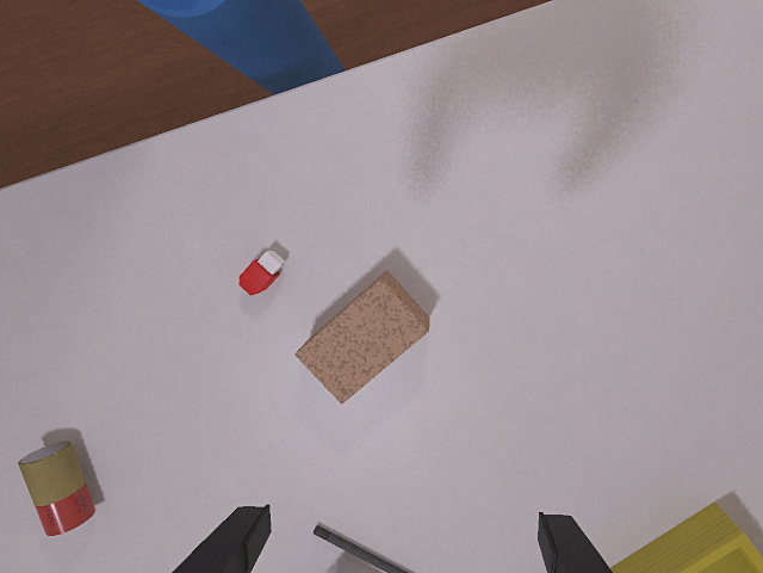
In the gripper's frame, what's the up/down move from the current aim to the pen?
(A) up 19 cm (B) down 19 cm
-> B
In the gripper's frame, what's the up/down move from the current aim to the plug?
(A) down 4 cm (B) up 4 cm
-> B
To reach the box located at <364, 337>, how far do I go left or right, up or down, forward or back?
(A) right 4 cm, up 0 cm, forward 18 cm (B) left 4 cm, up 0 cm, forward 18 cm
-> B
which way to nudge the arm for the pen, left or right
(A) right (B) left
-> B
Along the gripper's pointing direction, how far is the fingertip plane from the plug?
(A) 20 cm (B) 35 cm
-> A
How much more forward travel do the fingers need to be level with the pen?
(A) 10 cm (B) 21 cm (C) 15 cm
-> B
tcp to the battery along the approach axis, how far
(A) 5 cm (B) 18 cm (C) 10 cm
-> B
distance from fingertips to pixel <247, 387>?
(A) 55 cm (B) 6 cm (C) 12 cm (D) 26 cm
-> D
